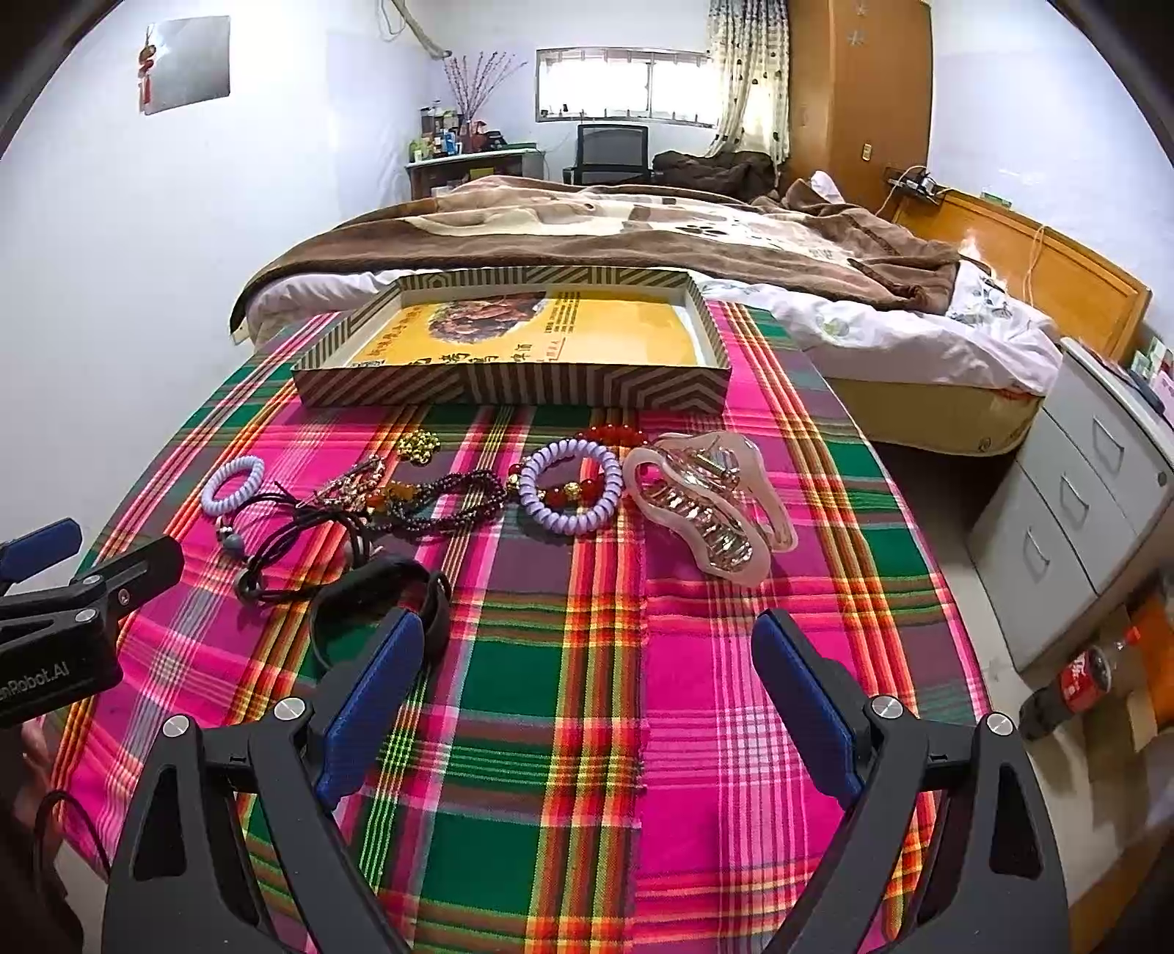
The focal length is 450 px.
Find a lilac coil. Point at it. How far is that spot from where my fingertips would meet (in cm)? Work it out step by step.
Where the fingertips would meet: pixel (587, 617), depth ≈ 12.9 cm
Lilac coil: pixel (572, 525), depth ≈ 21.5 cm
Forward = object depth − fingertip depth = 21.5 − 12.9 = 8.6 cm
Right of the fingertips ≈ -0.6 cm
Down from the fingertips ≈ -2.1 cm
Total distance = √(forward² + right² + down²) = √(8.6² + (-0.6)² + (-2.1)²) = 8.9 cm
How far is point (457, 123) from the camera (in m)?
2.069
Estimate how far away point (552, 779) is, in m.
0.135
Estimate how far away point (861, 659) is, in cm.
16.2
